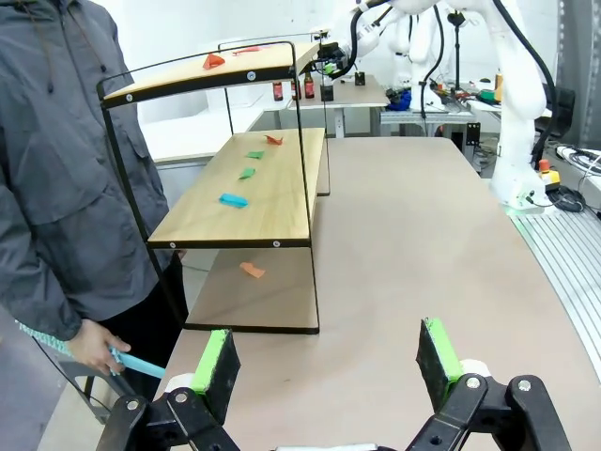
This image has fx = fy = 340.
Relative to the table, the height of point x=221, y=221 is 160 millimetres.
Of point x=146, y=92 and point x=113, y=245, point x=146, y=92 is higher.
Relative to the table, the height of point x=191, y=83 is 334 millimetres.
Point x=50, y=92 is 362 millimetres above the table.
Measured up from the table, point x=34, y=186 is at 234 millimetres.
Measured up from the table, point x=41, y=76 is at 395 millimetres.
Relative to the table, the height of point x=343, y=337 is 0 millimetres.
